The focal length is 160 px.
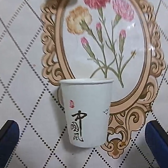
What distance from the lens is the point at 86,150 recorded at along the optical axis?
0.26 metres

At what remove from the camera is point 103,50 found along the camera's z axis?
267mm

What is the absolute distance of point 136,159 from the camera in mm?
260

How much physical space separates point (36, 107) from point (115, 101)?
0.420 feet

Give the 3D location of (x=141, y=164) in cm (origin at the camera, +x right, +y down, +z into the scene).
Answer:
(10.5, 14.9, 25.9)

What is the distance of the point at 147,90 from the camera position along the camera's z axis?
0.27 metres

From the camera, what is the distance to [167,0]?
28.6cm

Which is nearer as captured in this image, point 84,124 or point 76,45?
point 84,124

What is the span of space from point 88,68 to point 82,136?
0.11m

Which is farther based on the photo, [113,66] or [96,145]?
[113,66]

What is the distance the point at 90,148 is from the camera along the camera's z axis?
0.26m

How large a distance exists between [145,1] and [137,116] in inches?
8.81

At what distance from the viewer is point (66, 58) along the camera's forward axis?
261 millimetres

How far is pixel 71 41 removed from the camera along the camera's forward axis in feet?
0.87

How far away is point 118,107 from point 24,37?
19.7 cm

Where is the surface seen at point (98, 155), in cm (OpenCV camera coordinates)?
(2.5, 12.1, 25.5)
